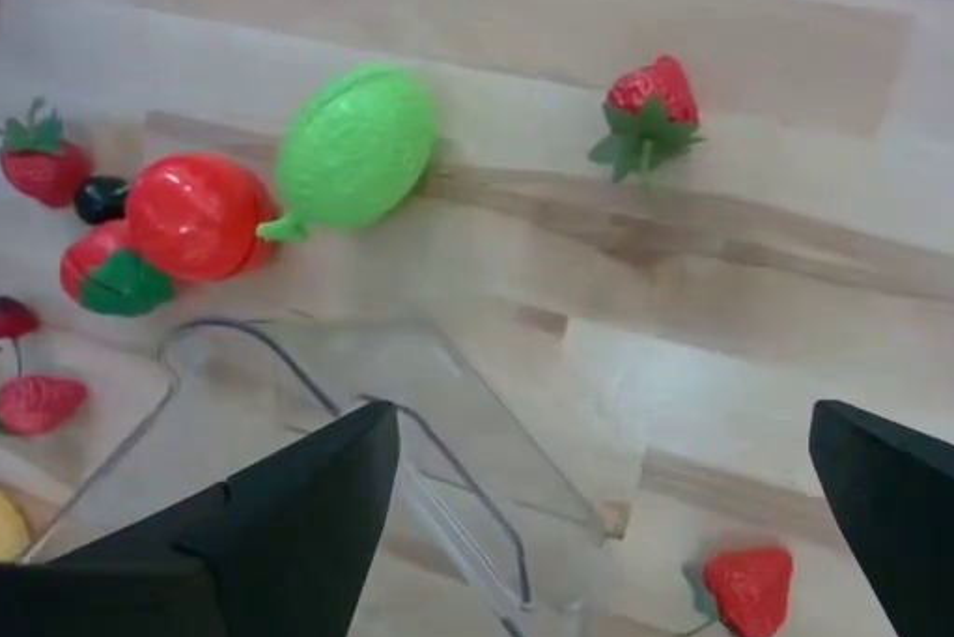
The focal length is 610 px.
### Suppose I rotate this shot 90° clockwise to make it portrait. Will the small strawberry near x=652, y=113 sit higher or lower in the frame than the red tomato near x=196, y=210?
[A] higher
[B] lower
B

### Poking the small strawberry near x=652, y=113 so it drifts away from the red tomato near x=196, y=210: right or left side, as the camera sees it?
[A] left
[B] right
A

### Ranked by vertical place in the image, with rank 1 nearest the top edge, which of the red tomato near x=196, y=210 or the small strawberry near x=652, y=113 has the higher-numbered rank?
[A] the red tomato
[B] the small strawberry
A

